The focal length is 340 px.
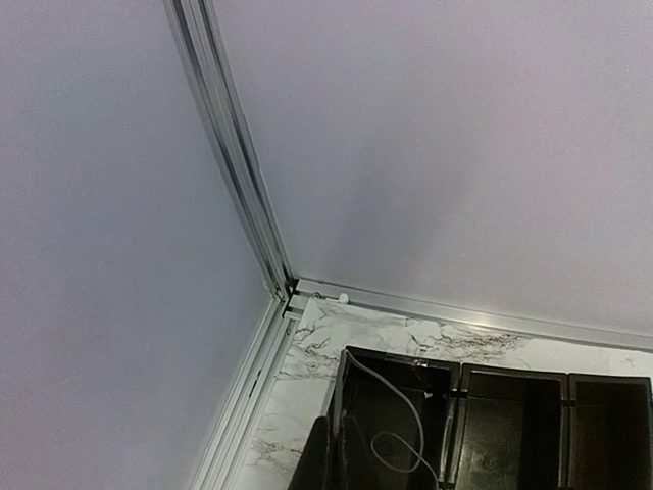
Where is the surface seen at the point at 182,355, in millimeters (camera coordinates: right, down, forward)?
(-163, 112, 338)

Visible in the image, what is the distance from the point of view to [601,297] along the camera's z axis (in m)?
0.35

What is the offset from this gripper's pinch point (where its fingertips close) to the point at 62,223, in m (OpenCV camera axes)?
(-0.189, -0.073, 0.096)

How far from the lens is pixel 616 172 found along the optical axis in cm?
23.3

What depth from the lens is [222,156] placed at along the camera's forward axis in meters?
0.35

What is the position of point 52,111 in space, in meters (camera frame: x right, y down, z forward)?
(-0.186, -0.093, 0.163)

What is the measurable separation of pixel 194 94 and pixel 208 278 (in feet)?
0.66

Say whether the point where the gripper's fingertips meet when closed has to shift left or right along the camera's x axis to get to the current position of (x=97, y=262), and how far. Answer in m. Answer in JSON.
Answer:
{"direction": "left", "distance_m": 0.183}

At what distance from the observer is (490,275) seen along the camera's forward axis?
1.281 feet

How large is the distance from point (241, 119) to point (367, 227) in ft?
0.61

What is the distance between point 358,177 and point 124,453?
0.37 metres

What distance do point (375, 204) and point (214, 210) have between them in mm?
178

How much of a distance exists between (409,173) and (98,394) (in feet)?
1.14

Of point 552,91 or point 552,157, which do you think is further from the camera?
point 552,157

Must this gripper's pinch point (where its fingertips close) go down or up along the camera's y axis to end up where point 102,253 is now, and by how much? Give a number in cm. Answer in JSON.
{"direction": "up", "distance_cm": 5.2}

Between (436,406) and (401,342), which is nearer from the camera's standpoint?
(436,406)

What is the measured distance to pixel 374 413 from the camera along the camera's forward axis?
14.38 inches

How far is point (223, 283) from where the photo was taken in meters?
0.40

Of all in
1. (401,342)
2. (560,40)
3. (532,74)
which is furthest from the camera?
(401,342)

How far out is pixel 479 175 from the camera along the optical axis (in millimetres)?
297

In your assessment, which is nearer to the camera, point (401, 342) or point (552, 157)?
point (552, 157)

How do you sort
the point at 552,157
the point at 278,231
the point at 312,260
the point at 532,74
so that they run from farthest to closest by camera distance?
the point at 312,260
the point at 278,231
the point at 552,157
the point at 532,74

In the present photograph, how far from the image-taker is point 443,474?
0.828 ft

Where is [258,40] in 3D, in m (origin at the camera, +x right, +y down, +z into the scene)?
(-0.065, -0.185, 0.259)

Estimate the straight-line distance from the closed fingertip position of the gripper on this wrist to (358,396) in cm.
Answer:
31.2

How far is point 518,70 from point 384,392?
0.36m

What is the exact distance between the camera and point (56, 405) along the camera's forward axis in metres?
0.18
